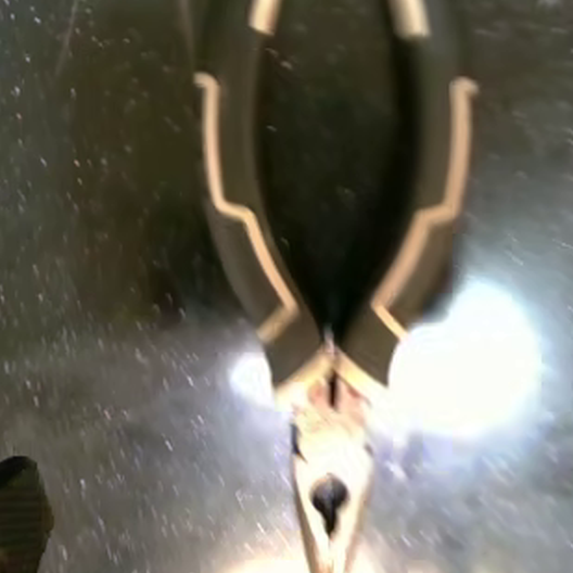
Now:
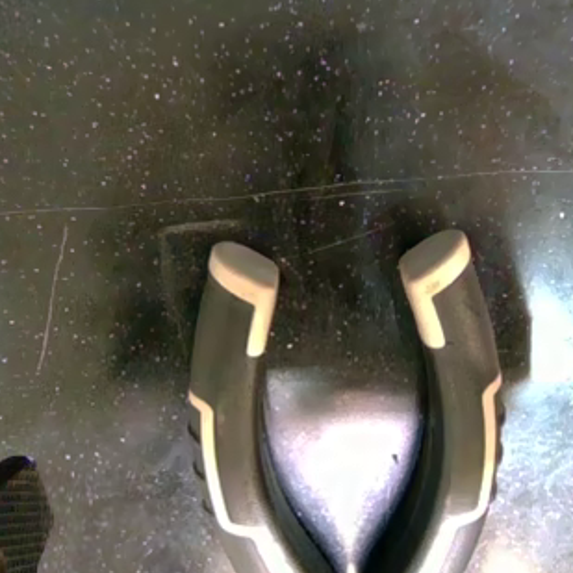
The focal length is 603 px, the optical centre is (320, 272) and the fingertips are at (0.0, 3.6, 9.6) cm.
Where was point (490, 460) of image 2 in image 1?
[461, 154]
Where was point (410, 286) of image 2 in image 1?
out of view
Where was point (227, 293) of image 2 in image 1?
out of view
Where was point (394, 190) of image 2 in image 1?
out of view
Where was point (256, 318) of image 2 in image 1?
out of view
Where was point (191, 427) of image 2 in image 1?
[196, 107]
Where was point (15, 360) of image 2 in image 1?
[37, 59]
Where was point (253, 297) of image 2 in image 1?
out of view
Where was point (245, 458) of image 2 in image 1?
[245, 148]
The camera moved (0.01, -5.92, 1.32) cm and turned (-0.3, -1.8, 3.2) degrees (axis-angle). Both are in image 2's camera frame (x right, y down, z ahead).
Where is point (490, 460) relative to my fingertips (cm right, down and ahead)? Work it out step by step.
Match in image 1: (461, 154)
Lens distortion: small
Without the rotation = (461, 154) rotated by (0.3, 1.8, -3.2) degrees = (474, 142)
Disparity in y = 142 - 460 = -318 px
Pixels from centre = 142 - 272 = -130 px
Depth = (focal length * move down - pixels from centre * move ahead) / disparity = (603 * (-5.92) - (-130) * 1.32) / (-318) = (-3569.76 - (-171.6)) / (-318) = -3398.16 / (-318) = 10.7 cm
Right of the camera = (x - centre x) * depth / focal length = (490 - 320) * 10.7 / 603 = 3.0 cm
Down from the camera = (y - centre y) * depth / focal length = (460 - 272) * 10.7 / 603 = 3.3 cm
Offset = (right, down, depth) - fingertips = (3.0, 3.3, 10.7) - (0.0, 3.6, 9.6) = (3.0, -0.3, 1.1) cm
If I closed now, would that point be between the fingertips? maybe
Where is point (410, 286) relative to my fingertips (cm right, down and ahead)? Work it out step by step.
Match in image 1: out of view, so can't triangulate
Depth ≈ 9.9 cm
Right of the camera = (x - centre x) * depth / focal length = (410 - 320) * 9.9 / 603 = 1.5 cm
Down from the camera = (y - centre y) * depth / focal length = (286 - 272) * 9.9 / 603 = 0.2 cm
Offset = (right, down, depth) - fingertips = (1.5, 0.2, 9.9) - (0.0, 3.6, 9.6) = (1.5, -3.4, 0.3) cm
If I closed now, would that point be between the fingertips? no
